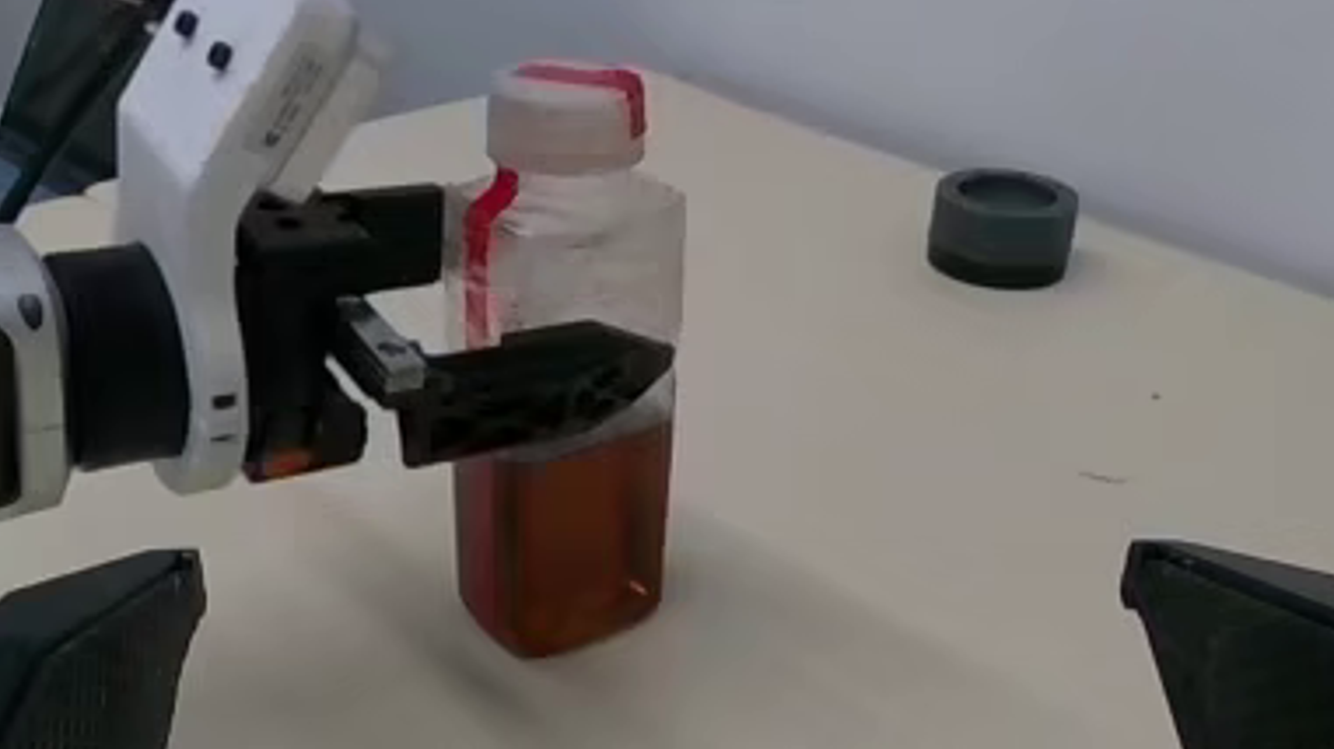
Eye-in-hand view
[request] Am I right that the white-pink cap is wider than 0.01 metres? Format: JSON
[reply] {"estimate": true}
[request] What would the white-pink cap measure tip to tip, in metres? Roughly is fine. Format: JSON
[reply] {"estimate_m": 0.04}
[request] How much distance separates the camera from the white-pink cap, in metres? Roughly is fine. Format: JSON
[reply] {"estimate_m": 0.30}
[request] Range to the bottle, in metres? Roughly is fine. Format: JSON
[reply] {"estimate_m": 0.31}
